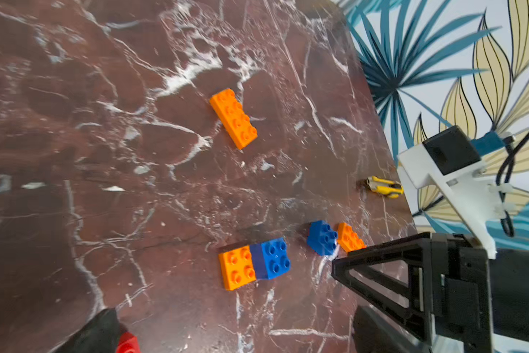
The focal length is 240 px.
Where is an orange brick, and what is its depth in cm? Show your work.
Location: (227, 107)
Edge pixels: (219, 92), (249, 142)
Size in pixels = sqrt((249 - 219)^2 + (142 - 92)^2) = 58 px
Actual size ≈ 6.3 cm
Depth = focal length * actual size / size in pixels = 240 * 6.3 / 58 = 26.1 cm
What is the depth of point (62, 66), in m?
0.19
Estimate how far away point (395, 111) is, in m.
0.63
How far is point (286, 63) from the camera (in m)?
0.41
